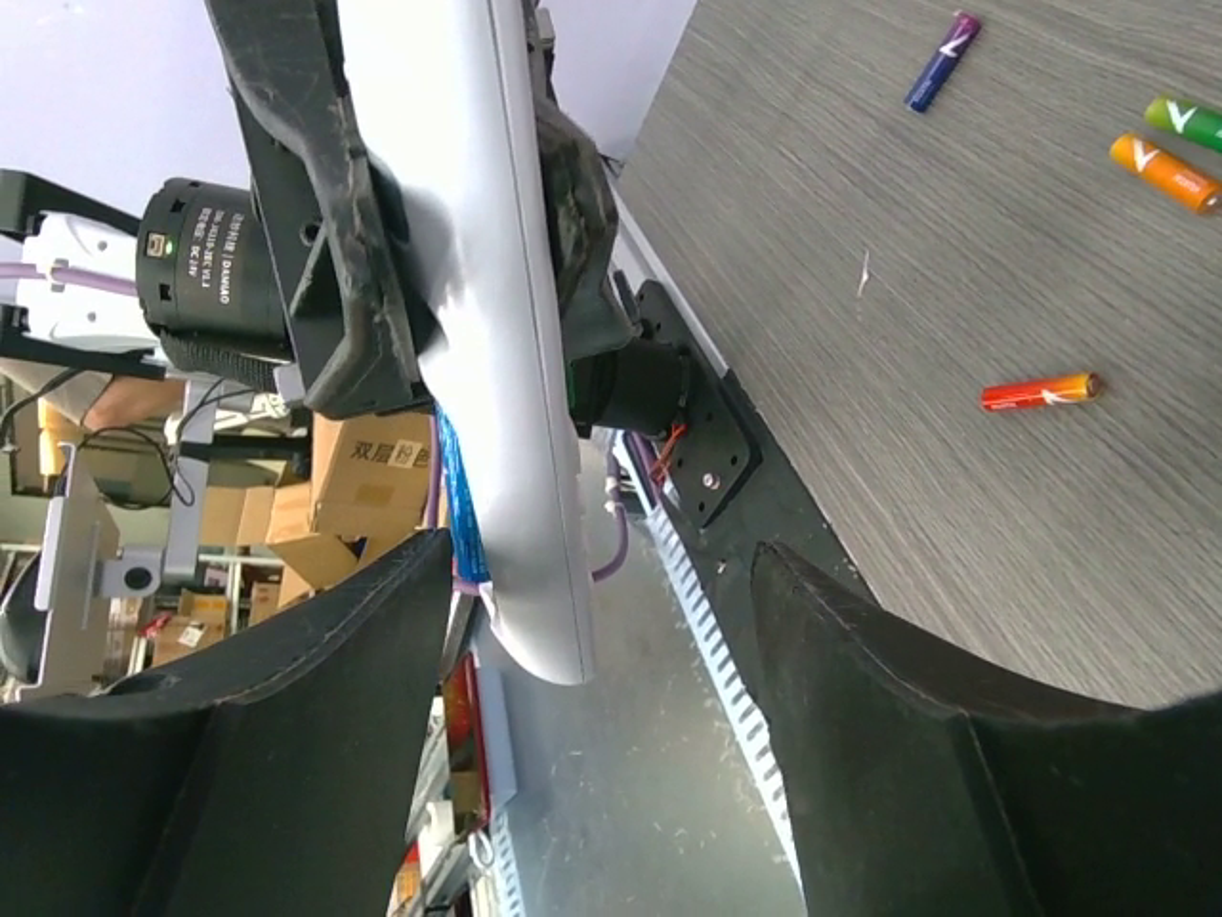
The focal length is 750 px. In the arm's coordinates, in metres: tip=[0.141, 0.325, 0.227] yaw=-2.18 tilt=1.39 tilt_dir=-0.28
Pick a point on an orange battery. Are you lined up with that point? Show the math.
Orange battery: at (1072, 390)
Where the gripper would land if lowered vertically: (1155, 614)
Gap right in the image ≈ -0.004 m
Gap up in the image ≈ 0.080 m
Image right, in the arm's axes = (cos(yaw), sin(yaw)) = (cos(-2.18), sin(-2.18)) = (-0.572, -0.820)
Image up, in the arm's axes = (-sin(yaw), cos(yaw)) = (0.820, -0.572)
Move = gap right · image right + gap up · image up = -0.004 · (-0.572, -0.820) + 0.080 · (0.820, -0.572) = (0.068, -0.042) m
New position = tip + move = (0.141, 0.325) + (0.068, -0.042) = (0.209, 0.283) m
Length of the move = √(0.068² + (-0.042)²) = 0.080 m
Lined up (within 0.02 m)? 0.080 ≥ 0.02, so no
